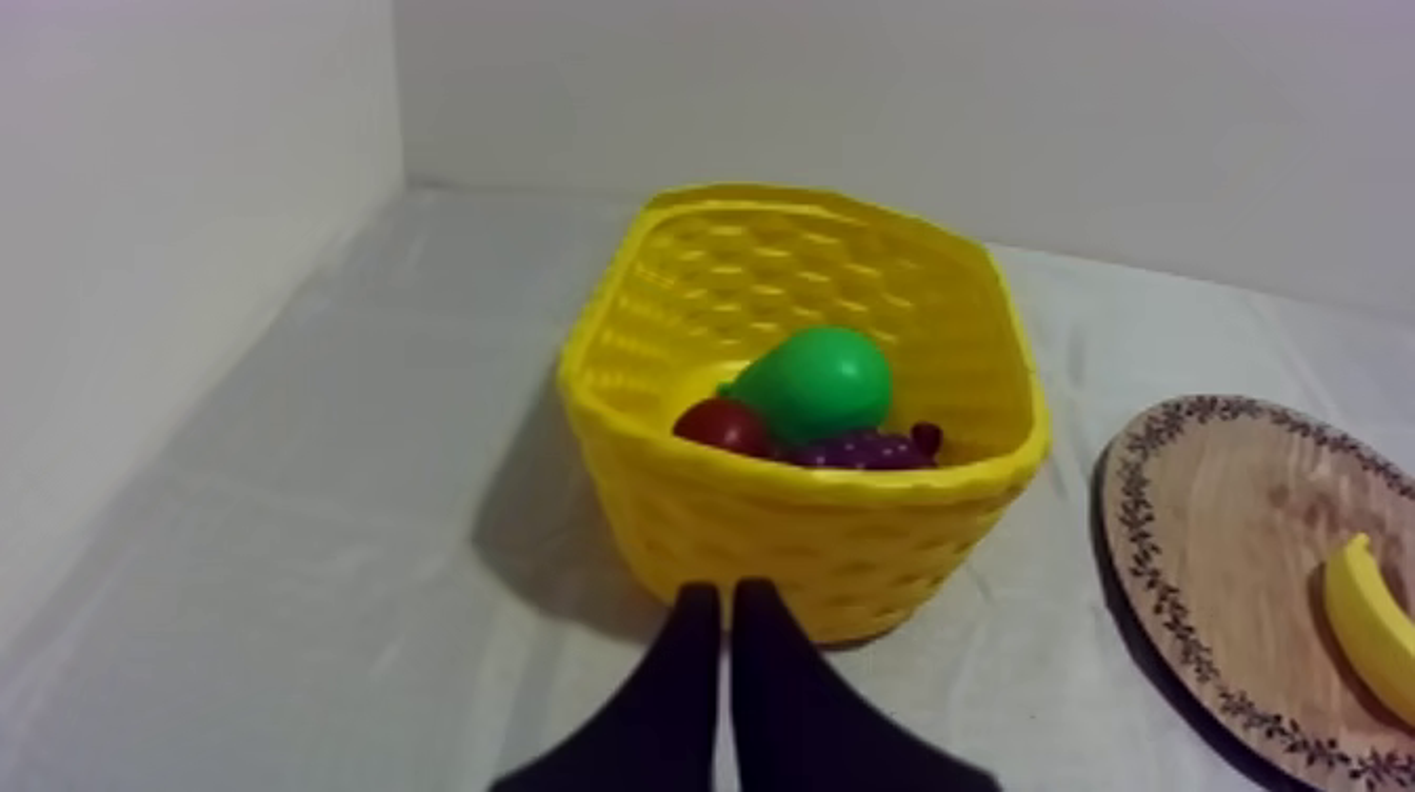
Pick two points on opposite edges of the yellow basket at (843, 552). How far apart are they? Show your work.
Actual span: about 18.2 cm
Edge pixels: (566, 345), (1032, 475)
Apparent span = sqrt((1032 - 566)^2 + (475 - 345)^2) = 484 px
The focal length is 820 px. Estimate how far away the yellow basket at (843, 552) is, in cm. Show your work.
Distance = focal length * actual span / apparent span = 820 * 18.2 / 484 = 30.8 cm
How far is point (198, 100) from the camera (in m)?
0.388
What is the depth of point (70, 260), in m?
0.311
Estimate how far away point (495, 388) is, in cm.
47.2
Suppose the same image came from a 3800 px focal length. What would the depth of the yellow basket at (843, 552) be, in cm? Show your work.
Distance = focal length * actual span / apparent span = 3800 * 18.2 / 484 = 142.9 cm
